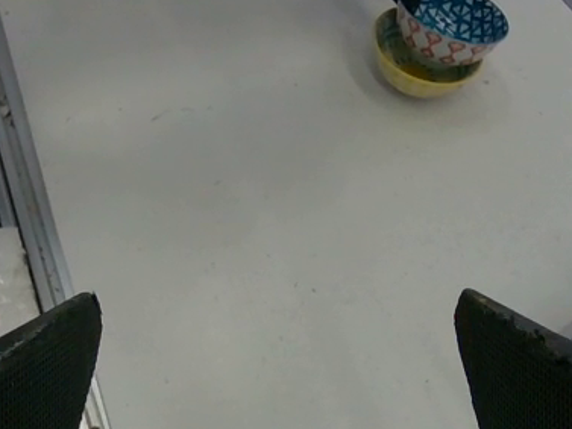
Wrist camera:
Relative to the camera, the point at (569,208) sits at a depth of 60.4 centimeters.
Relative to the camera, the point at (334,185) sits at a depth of 57.4 centimeters.
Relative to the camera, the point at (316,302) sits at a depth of 50.2 centimeters.
